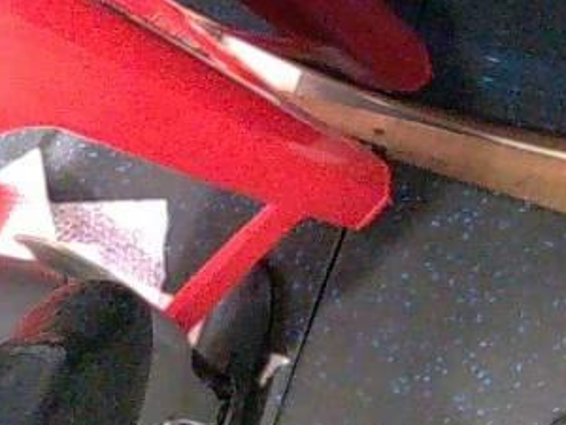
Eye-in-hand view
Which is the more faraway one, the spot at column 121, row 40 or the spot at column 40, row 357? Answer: the spot at column 121, row 40
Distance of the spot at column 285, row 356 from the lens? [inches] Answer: 26.9 inches
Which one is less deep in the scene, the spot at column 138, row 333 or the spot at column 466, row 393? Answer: the spot at column 138, row 333
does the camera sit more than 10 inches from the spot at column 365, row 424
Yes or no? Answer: yes
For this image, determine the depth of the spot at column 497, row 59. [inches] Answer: 23.8 inches
